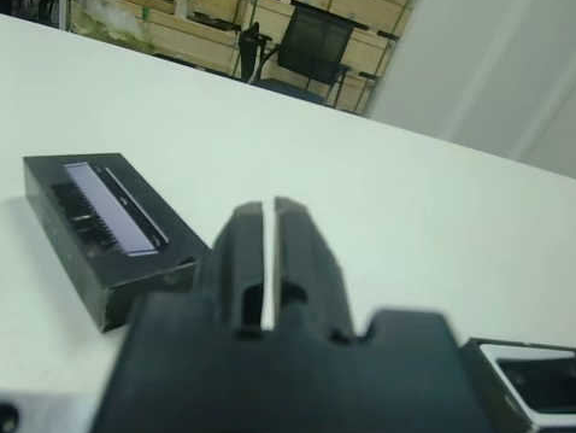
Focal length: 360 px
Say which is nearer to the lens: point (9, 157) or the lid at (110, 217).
The lid at (110, 217), by the look of it.
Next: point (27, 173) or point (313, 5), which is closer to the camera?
Point (27, 173) sits closer.
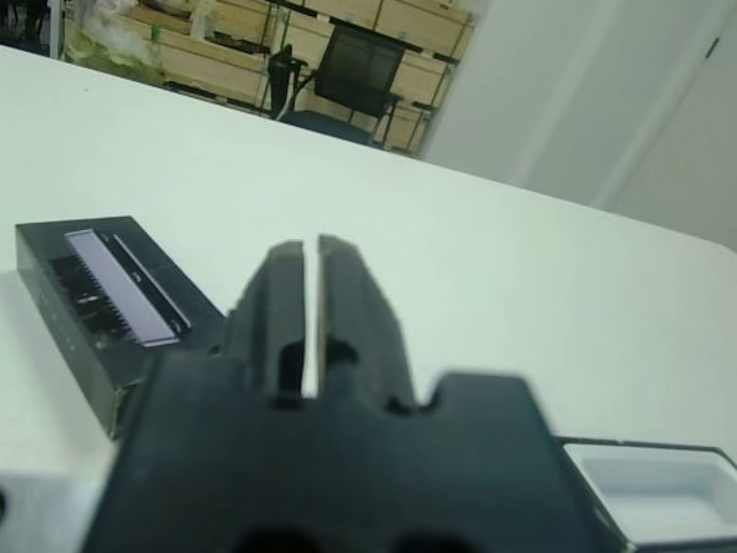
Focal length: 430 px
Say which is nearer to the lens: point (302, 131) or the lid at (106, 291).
The lid at (106, 291), by the look of it.
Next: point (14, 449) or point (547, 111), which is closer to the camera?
Point (14, 449) sits closer.
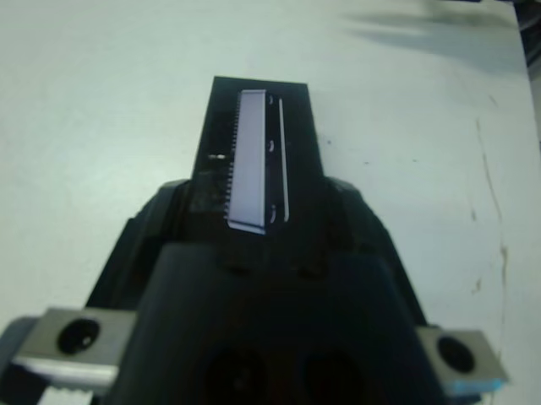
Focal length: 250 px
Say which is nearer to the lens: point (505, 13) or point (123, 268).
Point (123, 268), by the look of it.
